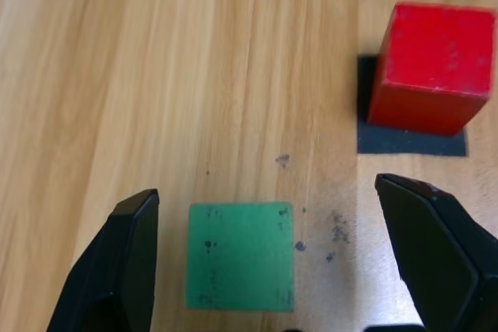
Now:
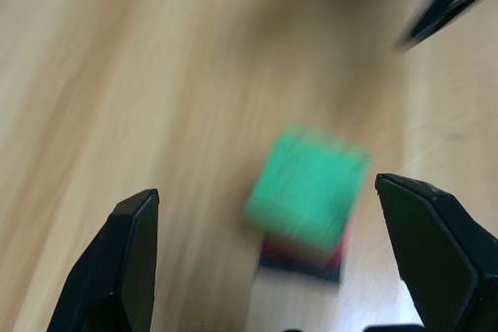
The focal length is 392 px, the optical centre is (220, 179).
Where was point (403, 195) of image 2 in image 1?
on the gripper
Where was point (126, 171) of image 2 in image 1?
[194, 64]
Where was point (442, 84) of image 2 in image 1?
out of view
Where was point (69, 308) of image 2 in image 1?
on the gripper
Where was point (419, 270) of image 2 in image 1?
on the gripper
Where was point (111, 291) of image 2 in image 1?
on the gripper
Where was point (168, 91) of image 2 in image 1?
out of view
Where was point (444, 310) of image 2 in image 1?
on the gripper
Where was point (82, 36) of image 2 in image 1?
out of view
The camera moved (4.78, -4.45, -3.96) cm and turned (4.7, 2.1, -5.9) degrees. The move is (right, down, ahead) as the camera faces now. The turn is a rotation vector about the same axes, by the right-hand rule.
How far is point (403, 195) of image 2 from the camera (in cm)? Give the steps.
In image 1: it moves with the camera, so can't triangulate
Depth by eye ~ 10.7 cm
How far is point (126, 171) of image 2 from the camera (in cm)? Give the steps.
In image 1: (194, 64)
Lens distortion: small
Corrected for the turn = (194, 64) rotated by (-4.7, -2.1, 5.9) degrees = (190, 95)
Shift in y = 95 - 171 = -76 px
Pixels from centre = 95 - 179 = -84 px
Depth = (focal length * move down - pixels from centre * move ahead) / shift = (392 * (-4.45) - (-84) * (-3.96)) / (-76) = (-1744.4 - 332.64) / (-76) = -2077.04 / (-76) = 27.3 cm
